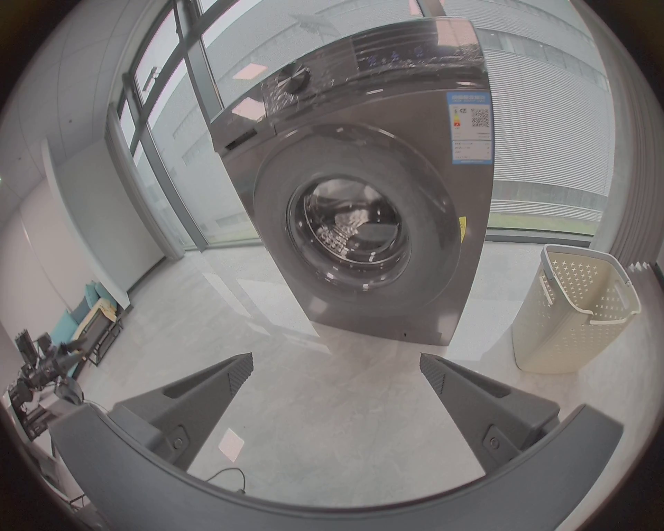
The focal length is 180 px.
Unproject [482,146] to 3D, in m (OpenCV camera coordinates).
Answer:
(0.222, -0.176, 0.186)

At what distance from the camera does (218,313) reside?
1.07 metres

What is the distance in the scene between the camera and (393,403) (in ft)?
1.53

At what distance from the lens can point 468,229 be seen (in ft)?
0.91

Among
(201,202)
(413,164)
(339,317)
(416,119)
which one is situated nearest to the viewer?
(416,119)

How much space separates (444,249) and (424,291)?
133 mm

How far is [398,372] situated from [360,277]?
0.37 metres

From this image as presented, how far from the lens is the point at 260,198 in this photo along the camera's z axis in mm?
436

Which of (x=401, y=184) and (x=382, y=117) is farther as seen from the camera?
(x=401, y=184)

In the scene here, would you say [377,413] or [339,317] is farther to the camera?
[339,317]

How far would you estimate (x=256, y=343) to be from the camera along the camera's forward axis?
80.1cm

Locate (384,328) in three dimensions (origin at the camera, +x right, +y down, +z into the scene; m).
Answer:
(0.183, 0.227, 0.600)

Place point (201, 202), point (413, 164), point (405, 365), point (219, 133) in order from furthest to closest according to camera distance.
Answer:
point (201, 202)
point (405, 365)
point (219, 133)
point (413, 164)

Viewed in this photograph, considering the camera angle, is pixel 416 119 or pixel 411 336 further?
pixel 411 336

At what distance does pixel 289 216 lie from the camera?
0.44 meters

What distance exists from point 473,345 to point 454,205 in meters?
0.55

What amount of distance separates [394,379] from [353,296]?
32.7 cm

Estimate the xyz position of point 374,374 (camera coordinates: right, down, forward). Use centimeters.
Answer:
(14.5, 38.5, 56.1)

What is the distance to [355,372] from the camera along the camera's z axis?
586 millimetres

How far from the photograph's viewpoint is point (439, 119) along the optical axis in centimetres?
19.1

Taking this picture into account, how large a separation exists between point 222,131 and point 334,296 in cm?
55.7

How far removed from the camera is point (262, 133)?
305 mm

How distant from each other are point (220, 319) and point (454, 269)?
122.7 centimetres
